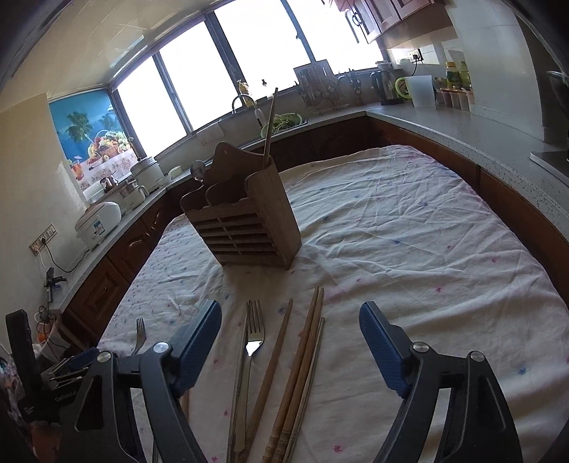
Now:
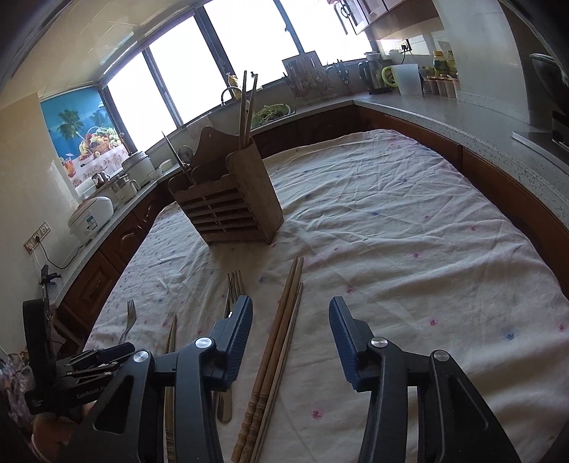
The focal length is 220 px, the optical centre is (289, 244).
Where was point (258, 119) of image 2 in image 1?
[269, 128]
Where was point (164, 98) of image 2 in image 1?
[174, 104]
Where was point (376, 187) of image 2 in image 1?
[396, 211]
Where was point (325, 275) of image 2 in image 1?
[348, 308]
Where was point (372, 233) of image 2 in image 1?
[394, 263]
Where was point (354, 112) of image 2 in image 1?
[367, 124]
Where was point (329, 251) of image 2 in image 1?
[351, 282]
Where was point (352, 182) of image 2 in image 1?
[372, 204]
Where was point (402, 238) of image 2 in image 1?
[425, 270]
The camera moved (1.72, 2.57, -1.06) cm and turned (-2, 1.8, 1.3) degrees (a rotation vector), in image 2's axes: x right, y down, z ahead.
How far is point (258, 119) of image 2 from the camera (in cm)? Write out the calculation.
Match in image 1: (269, 128)
Lens distortion: too large to triangulate
Estimated depth ≈ 136.6 cm
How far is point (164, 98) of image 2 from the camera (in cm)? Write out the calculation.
Match in image 1: (174, 104)
Lens distortion: too large to triangulate
Estimated depth ≈ 153.5 cm
